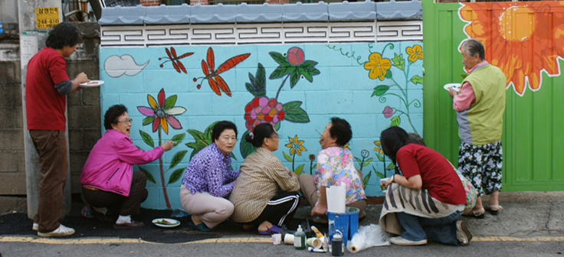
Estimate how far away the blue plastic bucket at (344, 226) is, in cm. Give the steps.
Edges: (346, 206), (346, 245)
Real size ≈ 32.7 cm
Size in the image = 245 - 206 = 39 px
Focal length ≈ 420 px
Depth = focal length · real size / size in the image = 420 · 32.7 / 39 = 352.2 cm
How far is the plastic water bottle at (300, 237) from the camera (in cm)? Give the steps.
Edges: (300, 224), (299, 249)
Real size ≈ 21.0 cm
Size in the image = √((300 - 299)² + (249 - 224)²) = 25 px
Depth = focal length · real size / size in the image = 420 · 21.0 / 25 = 352.8 cm
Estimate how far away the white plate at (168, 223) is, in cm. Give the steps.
Edges: (152, 222), (180, 222)
Real size ≈ 28.2 cm
Size in the image = 180 - 152 = 28 px
Depth = focal length · real size / size in the image = 420 · 28.2 / 28 = 423.0 cm
